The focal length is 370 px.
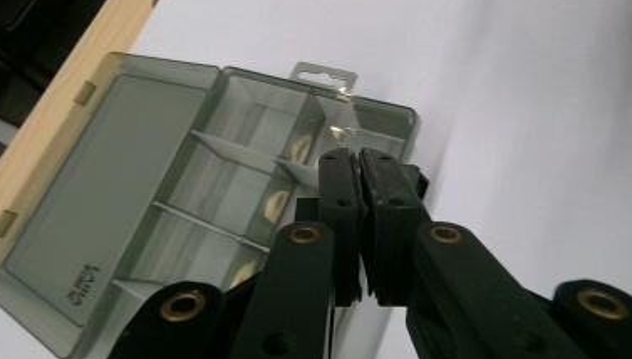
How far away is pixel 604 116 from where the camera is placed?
0.206 metres

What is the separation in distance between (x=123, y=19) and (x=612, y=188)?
0.439 meters

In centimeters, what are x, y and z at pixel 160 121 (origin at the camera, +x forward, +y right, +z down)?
(28.2, -11.9, -4.4)

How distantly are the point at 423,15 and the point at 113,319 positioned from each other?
283mm

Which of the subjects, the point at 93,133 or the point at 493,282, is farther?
the point at 93,133

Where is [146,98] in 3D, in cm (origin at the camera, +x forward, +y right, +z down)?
(29.3, -13.4, -6.4)

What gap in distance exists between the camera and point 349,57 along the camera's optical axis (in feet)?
0.869

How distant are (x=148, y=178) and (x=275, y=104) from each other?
0.108 metres

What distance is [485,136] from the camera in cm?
22.0

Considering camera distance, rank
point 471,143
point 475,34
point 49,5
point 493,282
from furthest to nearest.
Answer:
point 49,5 > point 475,34 > point 471,143 > point 493,282

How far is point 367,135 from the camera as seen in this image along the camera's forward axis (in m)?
0.239

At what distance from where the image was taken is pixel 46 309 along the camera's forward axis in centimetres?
23.9

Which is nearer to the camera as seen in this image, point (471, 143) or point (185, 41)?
point (471, 143)

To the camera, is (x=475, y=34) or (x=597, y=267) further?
(x=475, y=34)

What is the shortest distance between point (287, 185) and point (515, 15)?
0.193m

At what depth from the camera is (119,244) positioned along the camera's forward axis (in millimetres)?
254

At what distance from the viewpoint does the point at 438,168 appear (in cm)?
22.1

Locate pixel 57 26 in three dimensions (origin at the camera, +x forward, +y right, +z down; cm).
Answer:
(146.6, -101.7, -60.6)

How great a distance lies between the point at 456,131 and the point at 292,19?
15.9 centimetres

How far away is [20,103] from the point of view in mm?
1344

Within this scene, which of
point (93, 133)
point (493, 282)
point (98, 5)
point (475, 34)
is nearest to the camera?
point (493, 282)

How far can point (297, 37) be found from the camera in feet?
0.929

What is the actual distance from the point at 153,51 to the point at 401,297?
0.317m
